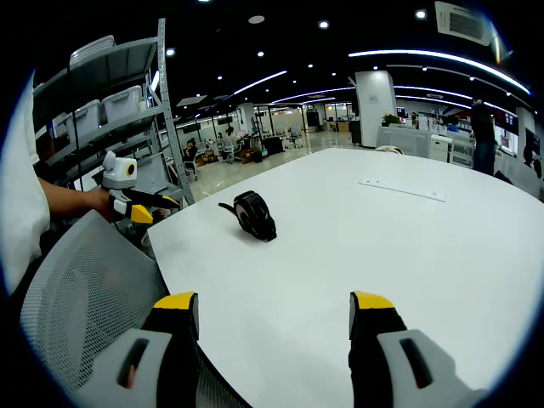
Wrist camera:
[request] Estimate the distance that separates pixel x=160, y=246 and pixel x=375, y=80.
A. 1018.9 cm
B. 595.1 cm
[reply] B. 595.1 cm
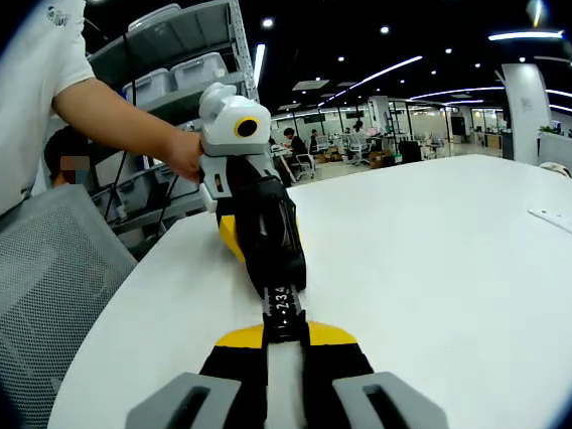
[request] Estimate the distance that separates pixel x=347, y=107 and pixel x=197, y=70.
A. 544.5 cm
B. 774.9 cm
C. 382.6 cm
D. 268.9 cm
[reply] A. 544.5 cm
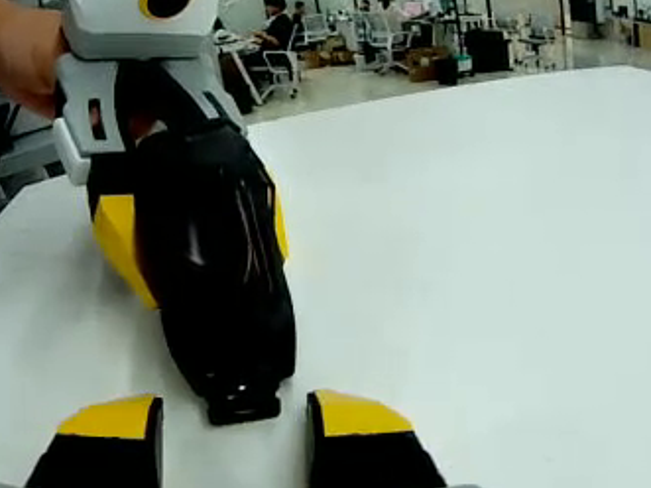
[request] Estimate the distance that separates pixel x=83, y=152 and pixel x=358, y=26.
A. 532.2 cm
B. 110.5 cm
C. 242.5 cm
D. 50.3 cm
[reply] A. 532.2 cm
